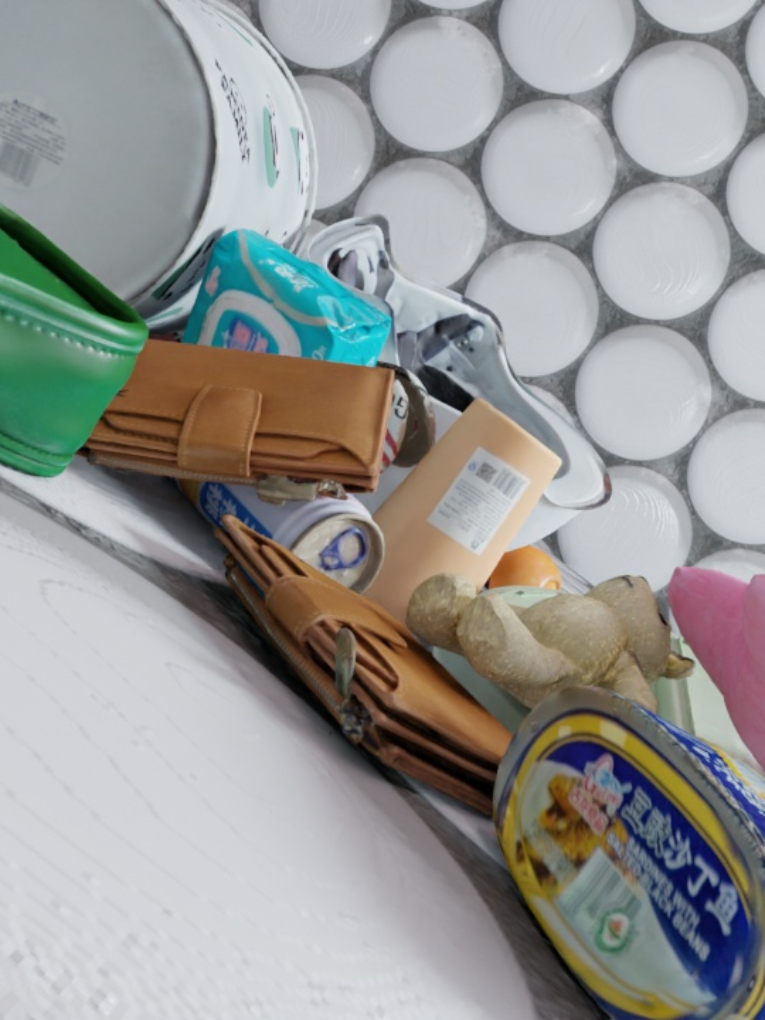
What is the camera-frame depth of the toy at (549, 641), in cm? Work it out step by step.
Edges: (406, 627), (671, 629)
Physical size across the view ≈ 11.2 cm
Apparent size = sqrt((671 - 406)^2 + (629 - 627)^2) = 265 px
Focal length ≈ 1300 px
Depth = focal length * physical size / apparent size = 1300 * 11.2 / 265 = 54.9 cm
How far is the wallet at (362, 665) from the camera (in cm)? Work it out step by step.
Edges: (216, 527), (491, 802)
Physical size across the view ≈ 14.3 cm
Apparent size = sqrt((491 - 216)^2 + (802 - 527)^2) = 389 px
Depth = focal length * physical size / apparent size = 1300 * 14.3 / 389 = 47.8 cm
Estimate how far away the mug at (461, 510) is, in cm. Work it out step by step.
Edges: (521, 427), (381, 608)
Physical size across the view ≈ 12.3 cm
Apparent size = sqrt((521 - 381)^2 + (608 - 427)^2) = 229 px
Depth = focal length * physical size / apparent size = 1300 * 12.3 / 229 = 69.8 cm
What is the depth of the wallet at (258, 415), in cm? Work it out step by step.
Edges: (99, 419), (383, 453)
Physical size across the view ≈ 12.2 cm
Apparent size = sqrt((383 - 99)^2 + (453 - 419)^2) = 286 px
Depth = focal length * physical size / apparent size = 1300 * 12.2 / 286 = 55.5 cm
